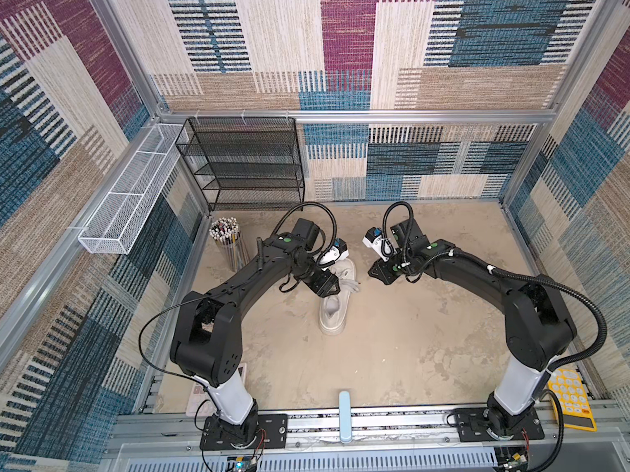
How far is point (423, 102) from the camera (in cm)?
95.5
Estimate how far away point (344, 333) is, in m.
0.905
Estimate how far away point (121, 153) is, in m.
0.808
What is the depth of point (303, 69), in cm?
86.3
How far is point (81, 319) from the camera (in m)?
0.677
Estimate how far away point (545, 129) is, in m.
0.994
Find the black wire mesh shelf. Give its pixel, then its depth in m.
(235, 161), 1.105 m
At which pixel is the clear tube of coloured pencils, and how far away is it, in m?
(226, 232), 0.905 m
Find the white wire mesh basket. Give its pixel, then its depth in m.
(119, 219), 0.729 m
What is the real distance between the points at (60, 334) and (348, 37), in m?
0.929
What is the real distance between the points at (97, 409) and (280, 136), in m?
0.864
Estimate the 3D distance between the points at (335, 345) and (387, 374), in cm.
16.1
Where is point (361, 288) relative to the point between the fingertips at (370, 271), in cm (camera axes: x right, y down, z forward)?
-2.2, 6.1, 7.7
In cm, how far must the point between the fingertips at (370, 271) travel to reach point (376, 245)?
10.8
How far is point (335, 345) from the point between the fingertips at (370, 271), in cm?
22.9
